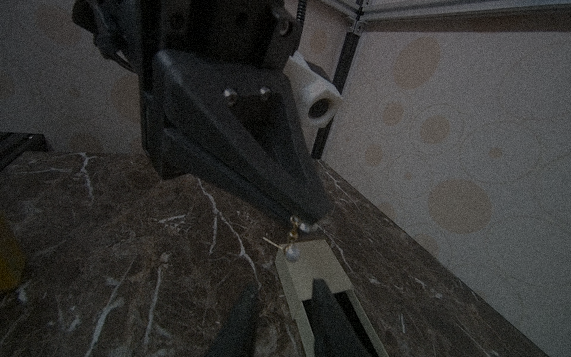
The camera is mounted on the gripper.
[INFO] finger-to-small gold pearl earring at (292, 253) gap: 0.02 m
